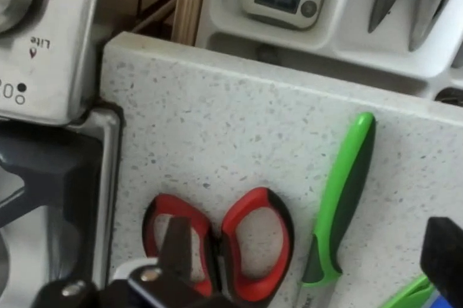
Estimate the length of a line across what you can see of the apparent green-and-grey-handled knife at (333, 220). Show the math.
True size ~ 1.9 cm
Opposite edges: (317, 216), (348, 225)
Size in pixels = sqrt((348 - 317)**2 + (225 - 216)**2) = 32 px
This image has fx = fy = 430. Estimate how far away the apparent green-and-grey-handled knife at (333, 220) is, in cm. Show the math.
Depth = focal length * true size / size in pixels = 430 * 1.9 / 32 = 25.5 cm
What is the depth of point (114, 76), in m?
0.226
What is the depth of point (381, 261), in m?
0.279
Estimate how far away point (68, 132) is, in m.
0.224
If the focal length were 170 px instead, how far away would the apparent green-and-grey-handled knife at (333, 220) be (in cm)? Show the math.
Depth = focal length * true size / size in pixels = 170 * 1.9 / 32 = 10.1 cm
